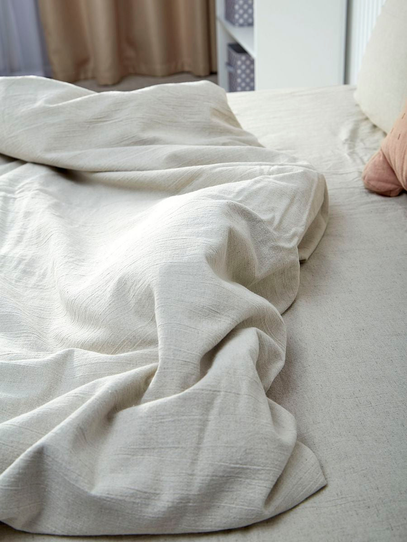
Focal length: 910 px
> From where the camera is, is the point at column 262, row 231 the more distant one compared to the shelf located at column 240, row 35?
no
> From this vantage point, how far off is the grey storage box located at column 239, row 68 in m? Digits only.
4.76
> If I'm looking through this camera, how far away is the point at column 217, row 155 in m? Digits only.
2.88
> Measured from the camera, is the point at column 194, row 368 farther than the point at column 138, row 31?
no
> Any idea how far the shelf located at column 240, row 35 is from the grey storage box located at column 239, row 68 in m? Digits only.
0.17
